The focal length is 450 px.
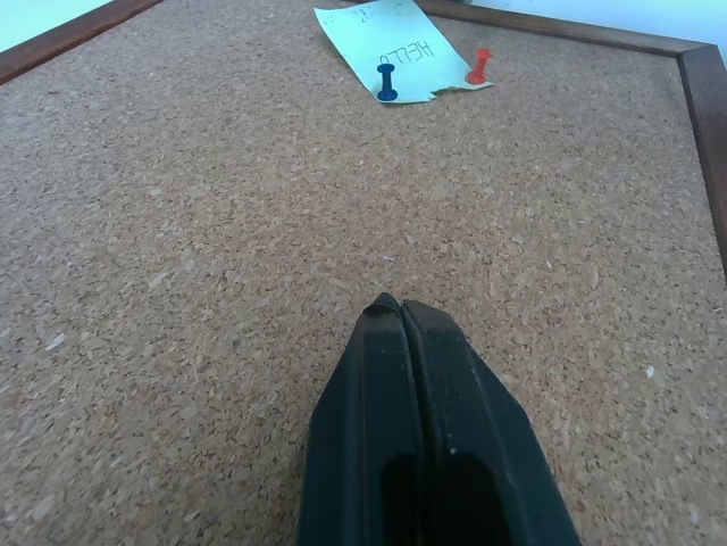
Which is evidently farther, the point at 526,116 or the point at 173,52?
the point at 173,52

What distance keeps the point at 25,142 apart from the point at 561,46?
0.228m

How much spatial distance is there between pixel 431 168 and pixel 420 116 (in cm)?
3.2

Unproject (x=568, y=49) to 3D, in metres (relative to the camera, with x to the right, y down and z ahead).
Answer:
(0.097, -0.108, 0.210)

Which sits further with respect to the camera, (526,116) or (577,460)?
(526,116)

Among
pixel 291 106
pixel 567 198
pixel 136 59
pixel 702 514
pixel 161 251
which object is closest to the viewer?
pixel 702 514

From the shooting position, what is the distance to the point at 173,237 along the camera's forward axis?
12.2 centimetres

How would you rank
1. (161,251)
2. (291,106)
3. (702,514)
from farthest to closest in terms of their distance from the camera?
(291,106)
(161,251)
(702,514)

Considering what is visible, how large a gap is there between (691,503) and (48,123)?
0.693ft

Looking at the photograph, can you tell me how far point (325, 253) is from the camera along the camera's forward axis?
0.394ft

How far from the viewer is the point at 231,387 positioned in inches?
3.72

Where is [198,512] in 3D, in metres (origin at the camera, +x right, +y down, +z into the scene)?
(-0.029, 0.042, 0.079)

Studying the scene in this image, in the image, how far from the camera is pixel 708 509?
8.2cm

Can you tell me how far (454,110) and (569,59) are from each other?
77mm

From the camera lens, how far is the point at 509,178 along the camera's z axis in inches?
5.67

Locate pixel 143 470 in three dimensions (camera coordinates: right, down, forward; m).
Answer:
(-0.041, 0.036, 0.083)

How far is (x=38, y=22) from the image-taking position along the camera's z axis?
212mm

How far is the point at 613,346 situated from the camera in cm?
10.4

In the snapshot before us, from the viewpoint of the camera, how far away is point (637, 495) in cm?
8.3

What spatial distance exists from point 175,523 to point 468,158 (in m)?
0.130

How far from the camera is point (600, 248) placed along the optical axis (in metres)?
0.125

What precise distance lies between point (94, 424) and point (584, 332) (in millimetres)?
109

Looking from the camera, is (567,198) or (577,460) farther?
(567,198)
